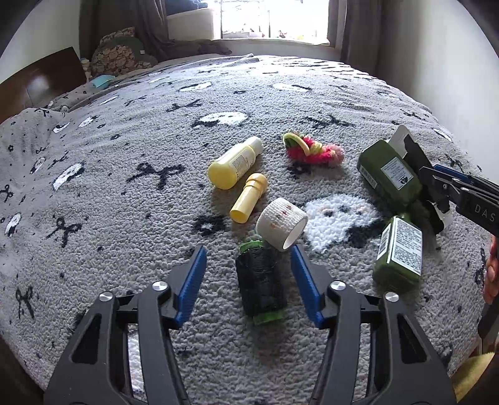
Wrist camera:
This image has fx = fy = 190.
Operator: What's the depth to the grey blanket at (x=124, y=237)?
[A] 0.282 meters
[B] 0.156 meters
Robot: [B] 0.156 meters
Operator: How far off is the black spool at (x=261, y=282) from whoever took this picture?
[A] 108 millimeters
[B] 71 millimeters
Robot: [A] 108 millimeters
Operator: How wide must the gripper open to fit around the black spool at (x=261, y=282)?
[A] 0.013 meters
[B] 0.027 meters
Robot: [B] 0.027 meters
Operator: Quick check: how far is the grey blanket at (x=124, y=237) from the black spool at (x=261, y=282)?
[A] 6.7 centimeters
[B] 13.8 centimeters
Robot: [B] 13.8 centimeters
